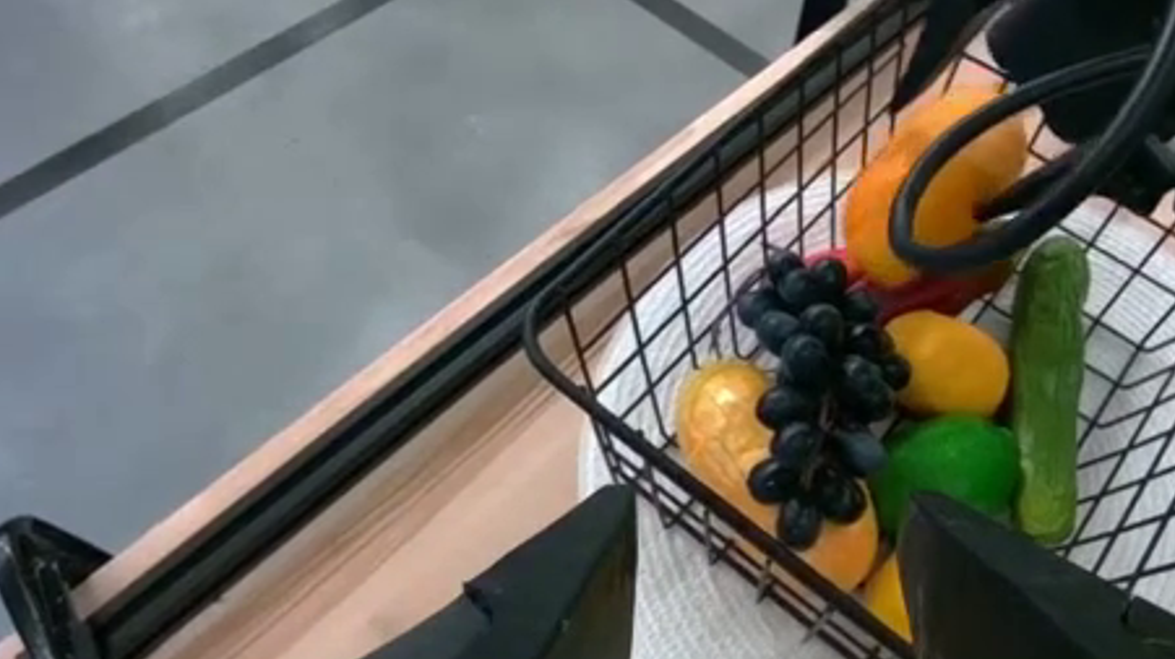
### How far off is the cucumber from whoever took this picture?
Seen from the camera, the cucumber lies at a depth of 0.381 m.

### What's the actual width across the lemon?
A gripper closing on the lemon needs an opening of about 0.046 m.

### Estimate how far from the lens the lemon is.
The range from the camera to the lemon is 0.371 m.

